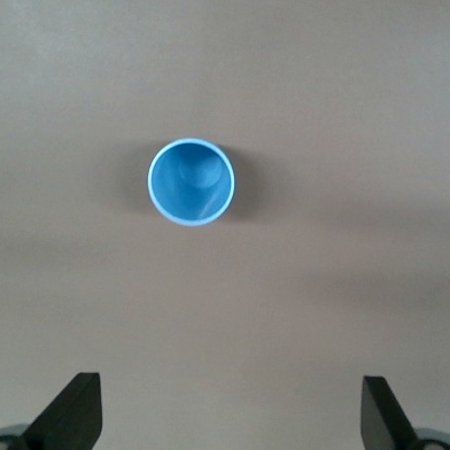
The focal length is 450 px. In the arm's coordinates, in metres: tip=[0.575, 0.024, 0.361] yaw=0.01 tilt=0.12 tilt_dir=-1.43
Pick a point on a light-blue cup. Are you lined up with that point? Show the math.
Light-blue cup: at (191, 181)
Spot straight below the gripper: (246, 202)
Offset right in the image ≈ -0.063 m
Offset up in the image ≈ 0.026 m
Image right, in the arm's axes = (cos(yaw), sin(yaw)) = (cos(0.01), sin(0.01)) = (1.000, 0.010)
Image up, in the arm's axes = (-sin(yaw), cos(yaw)) = (-0.010, 1.000)
Move = offset right × image right + offset up × image up = -0.063 × (1.000, 0.010) + 0.026 × (-0.010, 1.000) = (-0.063, 0.025) m
Target = tip + move = (0.575, 0.024) + (-0.063, 0.025) = (0.512, 0.049) m
Distance to move = √((-0.063)² + 0.025²) = 0.068 m
Lined up (within 0.02 m)? 0.068 ≥ 0.02, so no
